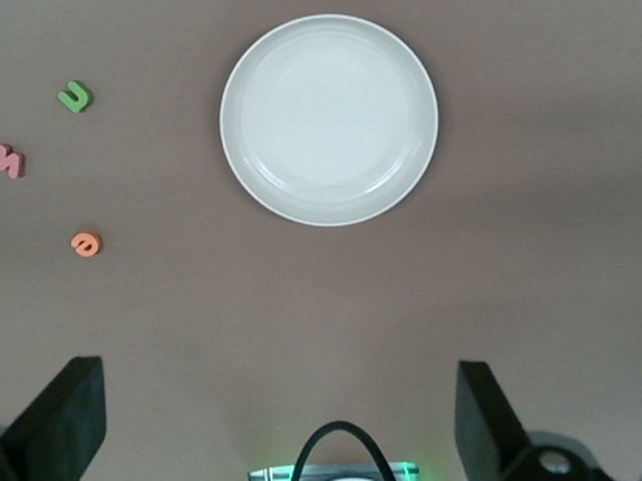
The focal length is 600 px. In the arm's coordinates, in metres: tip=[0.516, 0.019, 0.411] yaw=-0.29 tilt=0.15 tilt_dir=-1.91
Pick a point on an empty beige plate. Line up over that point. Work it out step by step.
Empty beige plate: at (330, 118)
Going straight down, the gripper lands at: (311, 105)
Error right in the image ≈ 0.017 m
Error up in the image ≈ -0.013 m
Image right, in the arm's axes = (cos(yaw), sin(yaw)) = (cos(-0.29), sin(-0.29)) = (0.958, -0.286)
Image up, in the arm's axes = (-sin(yaw), cos(yaw)) = (0.286, 0.958)
Move = error right × image right + error up × image up = 0.017 × (0.958, -0.286) + (-0.013) × (0.286, 0.958) = (0.013, -0.017) m
Target = tip + move = (0.516, 0.019) + (0.013, -0.017) = (0.529, 0.002) m
Length of the move = √(0.013² + (-0.017)²) = 0.021 m
Lined up already (within 0.02 m)? 0.021 ≥ 0.02, so no
